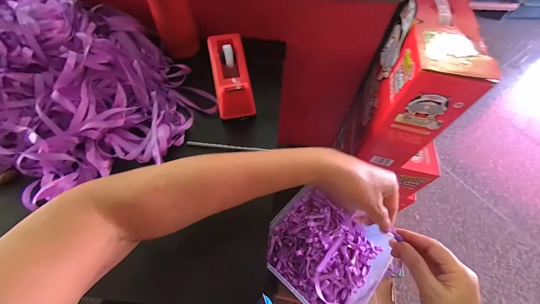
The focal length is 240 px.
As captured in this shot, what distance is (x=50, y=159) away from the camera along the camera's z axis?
1.091ft

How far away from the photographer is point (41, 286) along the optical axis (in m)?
0.152

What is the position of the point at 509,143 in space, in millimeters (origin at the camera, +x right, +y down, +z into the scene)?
(1439, -52, 1413)

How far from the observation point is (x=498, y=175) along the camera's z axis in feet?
4.284

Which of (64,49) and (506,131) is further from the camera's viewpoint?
(506,131)

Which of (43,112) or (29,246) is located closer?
(29,246)

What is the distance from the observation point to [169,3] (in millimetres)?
414

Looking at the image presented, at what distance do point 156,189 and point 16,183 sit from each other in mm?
344

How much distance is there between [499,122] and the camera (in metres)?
1.496

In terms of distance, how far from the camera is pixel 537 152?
4.664ft

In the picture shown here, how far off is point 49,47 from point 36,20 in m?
0.049

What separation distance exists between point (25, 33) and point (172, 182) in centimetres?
39.7

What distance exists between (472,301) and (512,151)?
66.63 inches

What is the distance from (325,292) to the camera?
0.616m

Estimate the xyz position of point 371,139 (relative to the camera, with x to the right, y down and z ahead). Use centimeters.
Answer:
(20.7, -2.5, 48.2)

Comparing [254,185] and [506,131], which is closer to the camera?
[254,185]

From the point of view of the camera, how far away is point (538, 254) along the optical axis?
1.078 meters

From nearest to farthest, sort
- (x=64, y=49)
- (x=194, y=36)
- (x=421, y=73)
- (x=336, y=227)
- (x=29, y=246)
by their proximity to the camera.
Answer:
(x=29, y=246) → (x=421, y=73) → (x=64, y=49) → (x=194, y=36) → (x=336, y=227)

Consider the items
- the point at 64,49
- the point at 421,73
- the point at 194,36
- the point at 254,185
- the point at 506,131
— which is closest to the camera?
the point at 254,185

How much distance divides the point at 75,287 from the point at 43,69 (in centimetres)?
37.5

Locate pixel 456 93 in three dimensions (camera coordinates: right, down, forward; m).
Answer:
(0.277, -0.086, 0.349)

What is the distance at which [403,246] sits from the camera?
0.951 ft

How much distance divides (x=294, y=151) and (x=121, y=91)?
326 millimetres
